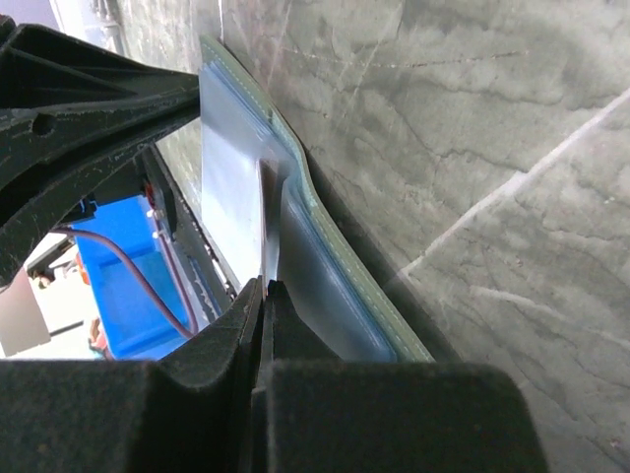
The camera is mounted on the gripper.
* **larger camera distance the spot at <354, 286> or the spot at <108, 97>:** The spot at <108, 97>
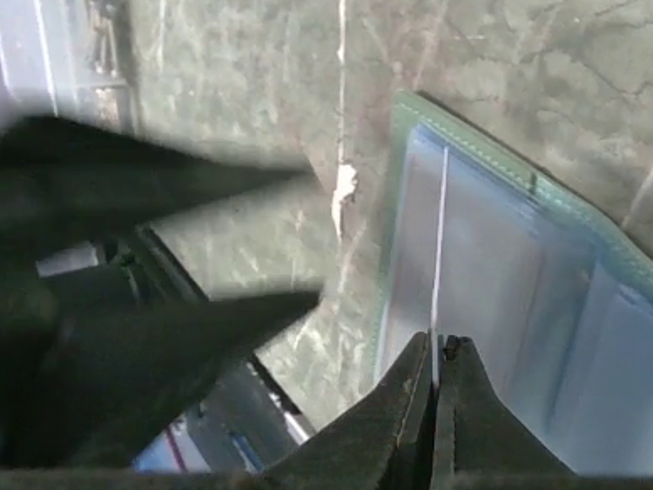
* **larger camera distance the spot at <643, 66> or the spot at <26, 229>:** The spot at <26, 229>
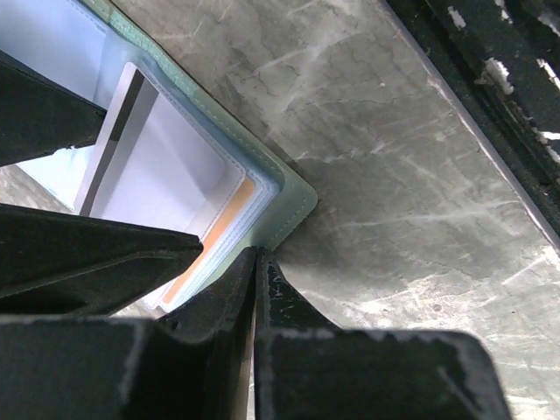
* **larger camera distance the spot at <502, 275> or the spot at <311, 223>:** The spot at <311, 223>
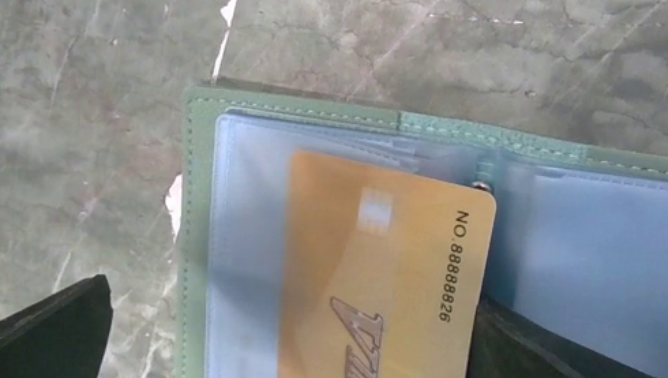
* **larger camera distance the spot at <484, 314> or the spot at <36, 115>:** The spot at <36, 115>
